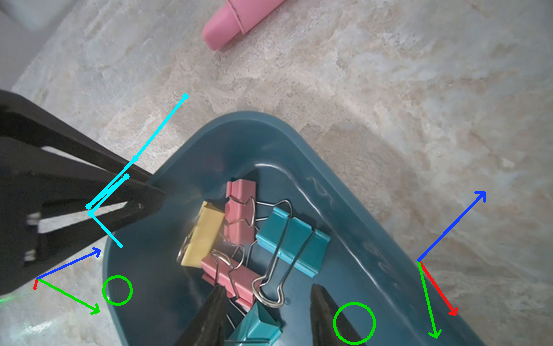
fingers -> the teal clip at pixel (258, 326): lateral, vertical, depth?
Left: 8 mm, then down: 67 mm, then forward: 24 mm.
